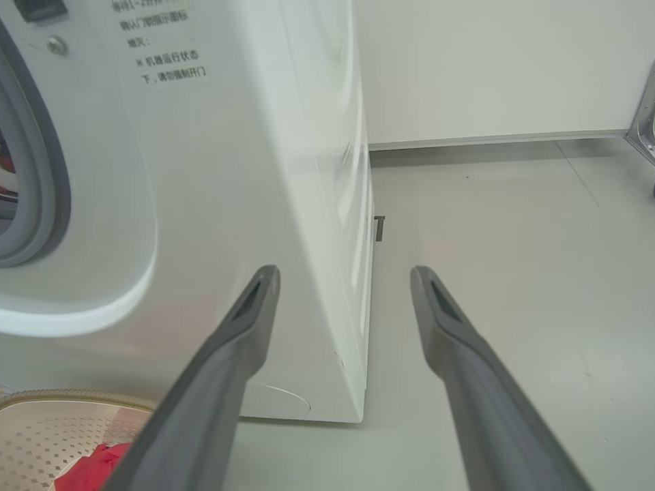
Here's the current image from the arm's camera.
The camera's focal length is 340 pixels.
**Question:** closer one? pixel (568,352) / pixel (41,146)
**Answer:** The closer one is pixel (41,146).

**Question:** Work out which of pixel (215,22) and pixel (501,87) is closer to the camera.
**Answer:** pixel (215,22)

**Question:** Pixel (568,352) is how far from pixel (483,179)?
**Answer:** They're about 466 millimetres apart.

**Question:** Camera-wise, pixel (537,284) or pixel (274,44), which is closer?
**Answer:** Should be pixel (274,44).

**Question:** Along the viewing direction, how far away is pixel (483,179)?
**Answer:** It's about 803 millimetres away.

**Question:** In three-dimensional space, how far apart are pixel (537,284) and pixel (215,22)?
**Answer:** roughly 596 millimetres

